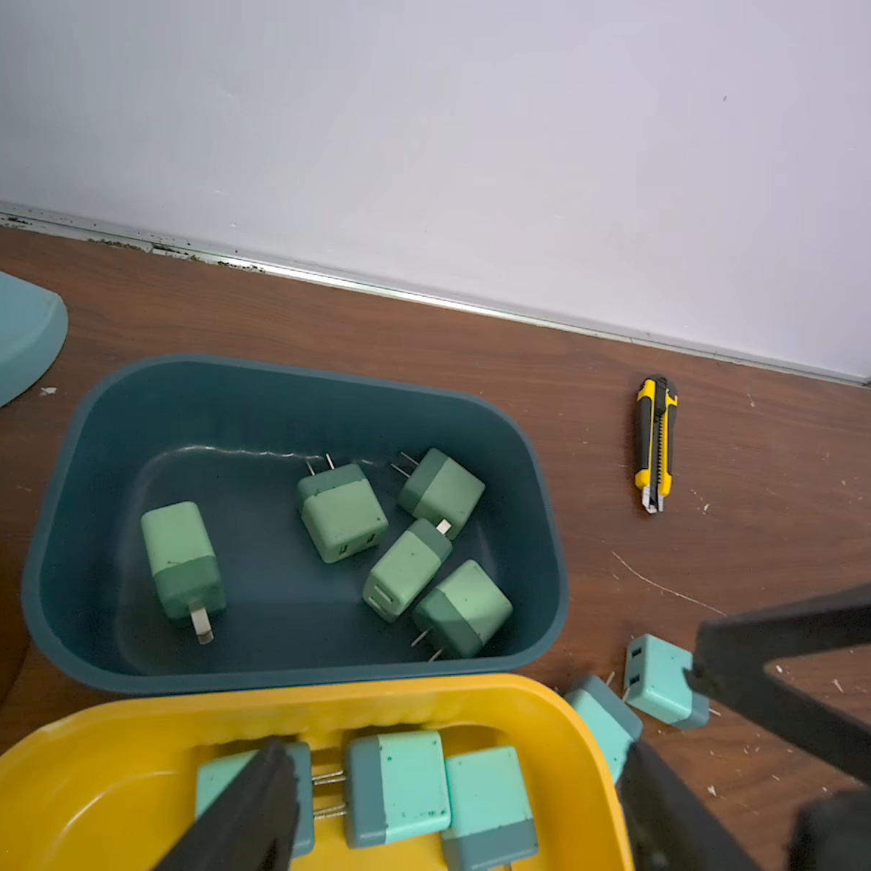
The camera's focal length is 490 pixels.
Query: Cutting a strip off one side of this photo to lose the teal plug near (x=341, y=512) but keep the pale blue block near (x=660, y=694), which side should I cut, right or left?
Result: left
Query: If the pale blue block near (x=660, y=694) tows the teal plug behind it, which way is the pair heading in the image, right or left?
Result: right
